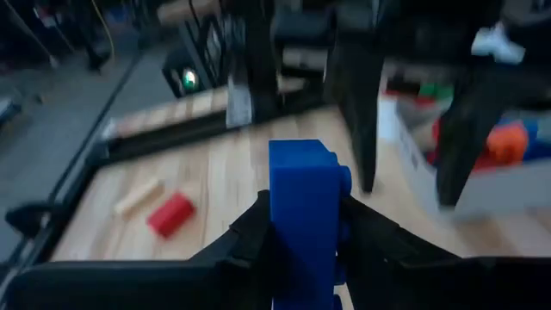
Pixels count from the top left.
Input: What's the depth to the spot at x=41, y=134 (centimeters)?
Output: Roughly 277 centimeters.
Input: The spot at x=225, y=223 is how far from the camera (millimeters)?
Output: The depth is 380 millimeters.
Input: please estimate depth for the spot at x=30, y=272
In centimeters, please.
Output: The spot at x=30, y=272 sits about 4 centimeters away.
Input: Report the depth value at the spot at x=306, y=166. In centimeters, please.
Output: I'd say 8 centimeters.
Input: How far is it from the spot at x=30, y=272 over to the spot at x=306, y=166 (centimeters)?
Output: About 6 centimeters apart.
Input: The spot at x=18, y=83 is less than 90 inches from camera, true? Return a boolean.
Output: False
